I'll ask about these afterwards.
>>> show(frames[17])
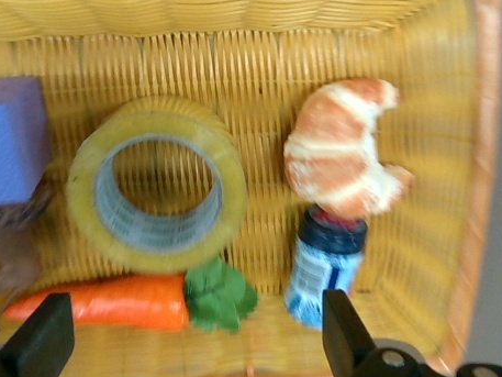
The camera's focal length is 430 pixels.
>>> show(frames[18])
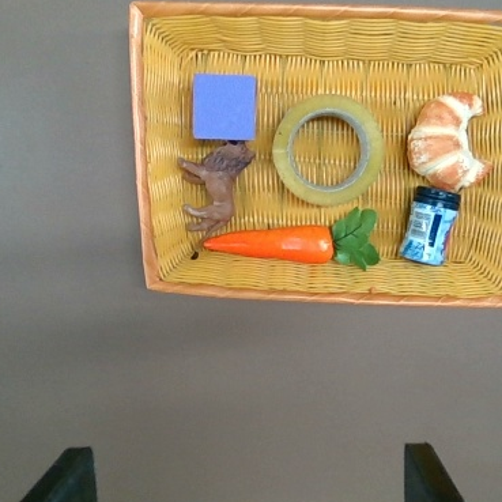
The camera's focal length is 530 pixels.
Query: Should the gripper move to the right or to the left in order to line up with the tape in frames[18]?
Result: Right
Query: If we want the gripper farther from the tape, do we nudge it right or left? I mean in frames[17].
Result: Right
